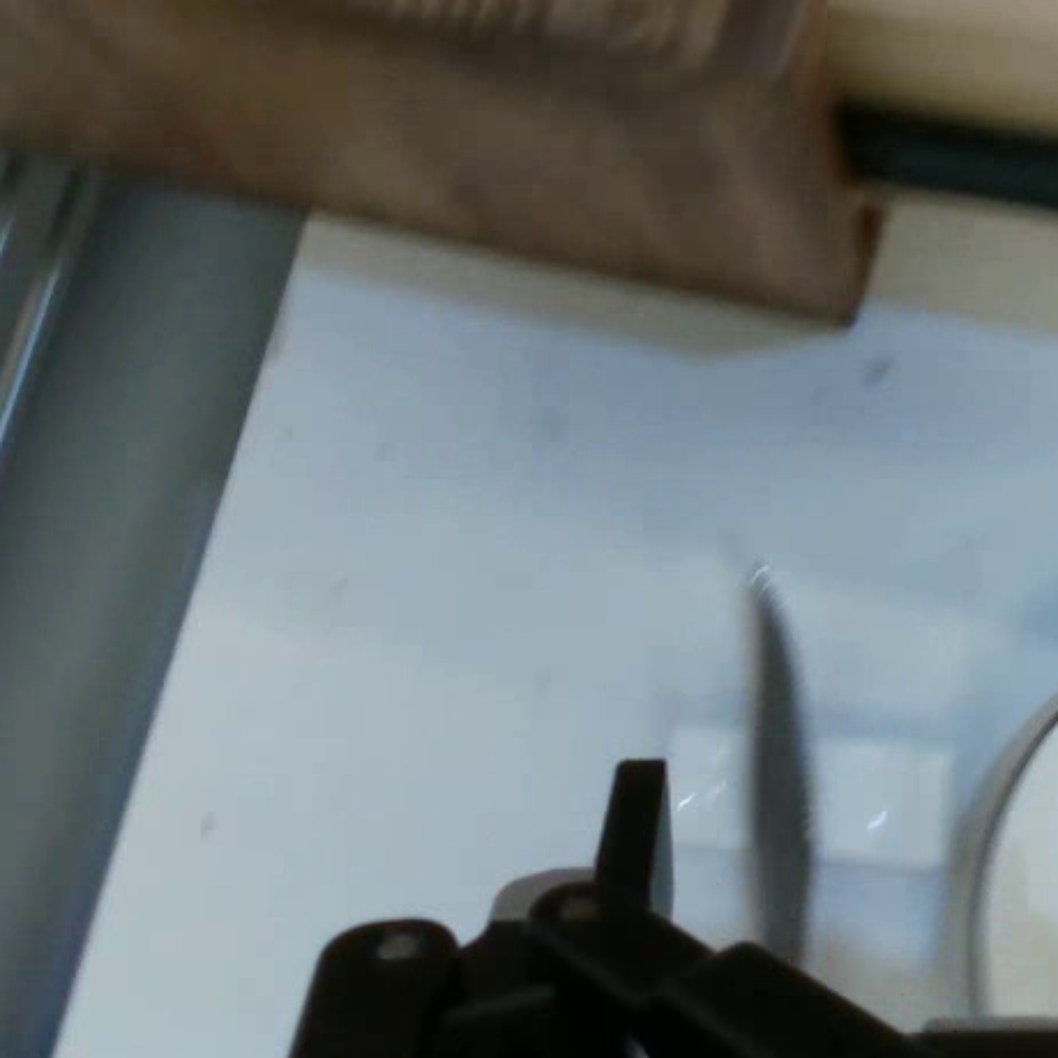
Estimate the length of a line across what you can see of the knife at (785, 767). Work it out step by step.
Physical size ≈ 1.5 cm
Endpoints: (749, 767), (809, 767)
Size in pixels = 809 - 749 = 60 px
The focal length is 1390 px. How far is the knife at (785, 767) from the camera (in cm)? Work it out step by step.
Distance = focal length · physical size / size in pixels = 1390 · 1.5 / 60 = 34.8 cm
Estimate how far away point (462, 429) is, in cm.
40.7
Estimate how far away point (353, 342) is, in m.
0.419
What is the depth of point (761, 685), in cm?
37.5
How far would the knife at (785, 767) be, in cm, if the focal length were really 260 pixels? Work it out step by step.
Distance = focal length · physical size / size in pixels = 260 · 1.5 / 60 = 6.5 cm
